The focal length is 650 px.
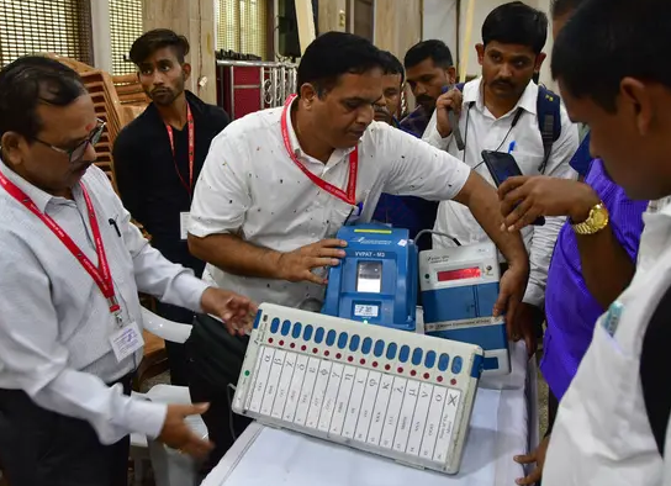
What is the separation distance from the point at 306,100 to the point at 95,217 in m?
0.58

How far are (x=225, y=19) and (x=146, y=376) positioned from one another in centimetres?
411

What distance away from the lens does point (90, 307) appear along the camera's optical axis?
129 cm

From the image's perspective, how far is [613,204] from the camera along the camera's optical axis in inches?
42.4

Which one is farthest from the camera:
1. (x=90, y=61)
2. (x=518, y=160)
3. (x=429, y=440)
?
(x=90, y=61)

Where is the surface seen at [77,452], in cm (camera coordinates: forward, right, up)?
(131, -52, -42)

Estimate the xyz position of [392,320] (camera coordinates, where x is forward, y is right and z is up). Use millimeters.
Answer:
(1287, 115, -154)

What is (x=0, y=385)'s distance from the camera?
125 cm

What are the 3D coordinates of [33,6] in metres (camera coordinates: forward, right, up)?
(3.38, -1.56, 1.22)

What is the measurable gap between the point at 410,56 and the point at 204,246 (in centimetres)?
160

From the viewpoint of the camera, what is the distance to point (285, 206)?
160 centimetres

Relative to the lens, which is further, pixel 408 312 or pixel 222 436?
pixel 222 436

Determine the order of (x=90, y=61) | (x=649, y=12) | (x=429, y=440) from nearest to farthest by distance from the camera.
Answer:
1. (x=649, y=12)
2. (x=429, y=440)
3. (x=90, y=61)

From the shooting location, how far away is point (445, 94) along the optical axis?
220 centimetres

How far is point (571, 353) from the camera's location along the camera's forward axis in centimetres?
124

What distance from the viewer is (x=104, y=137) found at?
128 inches

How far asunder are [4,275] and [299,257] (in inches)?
22.7

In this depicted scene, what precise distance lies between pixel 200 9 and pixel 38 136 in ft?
10.1

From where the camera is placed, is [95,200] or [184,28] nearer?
[95,200]

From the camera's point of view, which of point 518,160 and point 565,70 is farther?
point 518,160

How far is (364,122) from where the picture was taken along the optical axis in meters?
1.57

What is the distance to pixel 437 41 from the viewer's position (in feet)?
9.33

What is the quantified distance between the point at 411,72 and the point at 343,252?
1632 millimetres
